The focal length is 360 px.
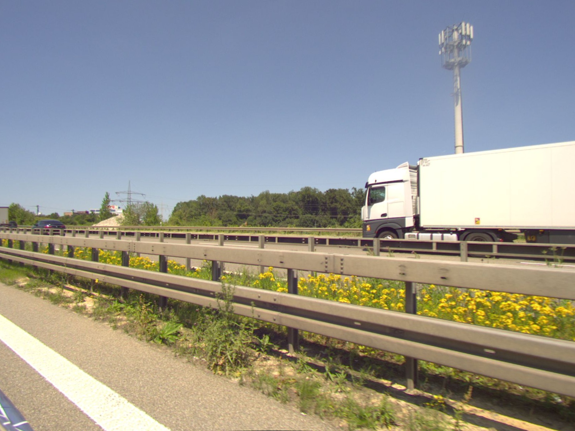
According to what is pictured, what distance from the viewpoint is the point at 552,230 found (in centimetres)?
1240

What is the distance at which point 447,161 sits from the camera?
48.5ft

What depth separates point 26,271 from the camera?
1005cm

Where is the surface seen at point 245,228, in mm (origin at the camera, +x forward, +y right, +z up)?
(37941, -4502, -1397)

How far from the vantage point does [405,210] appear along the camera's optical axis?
52.1 ft

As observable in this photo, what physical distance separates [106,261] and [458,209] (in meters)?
13.2

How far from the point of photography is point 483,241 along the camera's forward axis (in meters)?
5.09

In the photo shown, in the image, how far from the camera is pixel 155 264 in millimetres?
9872

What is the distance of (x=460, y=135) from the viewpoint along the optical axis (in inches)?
2408

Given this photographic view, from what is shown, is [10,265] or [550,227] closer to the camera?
[10,265]

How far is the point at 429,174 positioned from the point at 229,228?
3270 cm

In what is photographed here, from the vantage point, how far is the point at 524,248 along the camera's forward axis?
4889mm

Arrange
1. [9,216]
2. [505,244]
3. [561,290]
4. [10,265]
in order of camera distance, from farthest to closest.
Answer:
[9,216] → [10,265] → [505,244] → [561,290]

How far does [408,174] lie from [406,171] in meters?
0.24

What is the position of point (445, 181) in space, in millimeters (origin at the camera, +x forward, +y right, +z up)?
(14822, 6402, 1365)

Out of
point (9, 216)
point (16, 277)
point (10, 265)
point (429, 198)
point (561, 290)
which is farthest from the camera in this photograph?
point (9, 216)

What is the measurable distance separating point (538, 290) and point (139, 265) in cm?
959

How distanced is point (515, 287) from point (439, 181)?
13.4 m

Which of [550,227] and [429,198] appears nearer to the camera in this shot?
[550,227]

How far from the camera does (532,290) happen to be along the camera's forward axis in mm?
2455

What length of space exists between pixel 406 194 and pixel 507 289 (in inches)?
533

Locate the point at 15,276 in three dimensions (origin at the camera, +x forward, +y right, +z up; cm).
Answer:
(946, -736, -159)

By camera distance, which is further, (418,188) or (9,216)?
(9,216)
